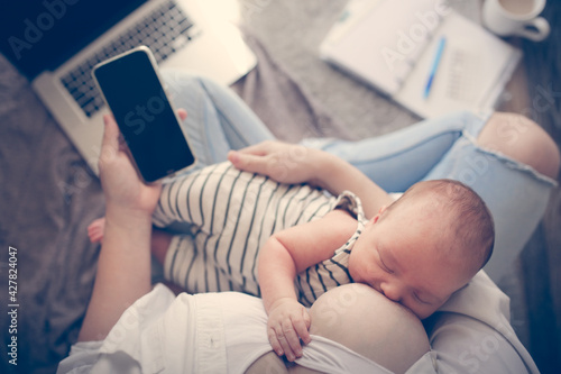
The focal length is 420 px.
> If you measured straight from the smartphone near 144,113 to the baby near 319,243 with a ruler, what would you get?
0.255 m.
> depth from camera for the baby
0.462 m.
> Pick the farther one: the blue pen or the light blue jeans.
The blue pen.
> How far does the smartphone lie from the point of view of this shot?
0.498 m.
> Need to know if point 494,35 is further from the camera than point 15,118. Return a boolean.
True
> What is the depth value of point 52,107?
0.599 m.
> depth of point 370,164
0.568 m.
> Next, the distance between the blue pen near 434,65 and point 15,118.
0.661 m.
